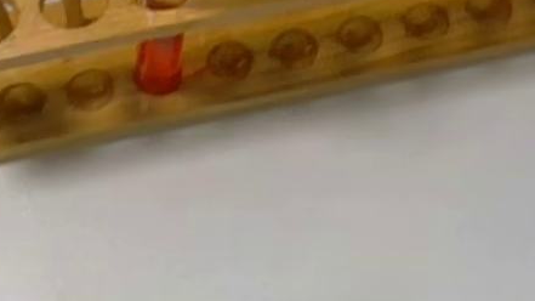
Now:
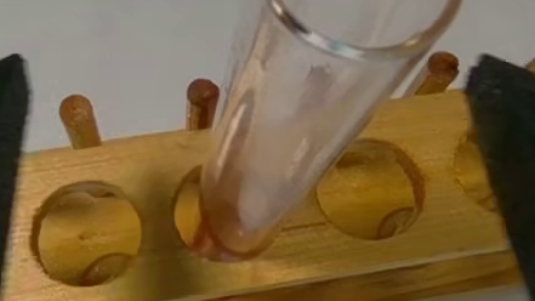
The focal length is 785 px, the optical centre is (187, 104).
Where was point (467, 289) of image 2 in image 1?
[335, 80]
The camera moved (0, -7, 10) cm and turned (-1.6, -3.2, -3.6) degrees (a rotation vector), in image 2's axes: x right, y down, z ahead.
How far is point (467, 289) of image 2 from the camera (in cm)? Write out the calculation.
In image 1: (335, 80)
Lens distortion: small
Corrected for the turn = (335, 80) rotated by (1.6, 3.2, 3.6) degrees = (383, 68)
Parallax in y = 68 - 289 = -221 px
Pixels from centre = 68 - 104 = -36 px
Depth = (focal length · move down - pixels from centre · move ahead) / parallax = (785 · (-7) - (-36) · 10) / (-221) = (-5495 - (-360)) / (-221) = -5135 / (-221) = 23.2 cm
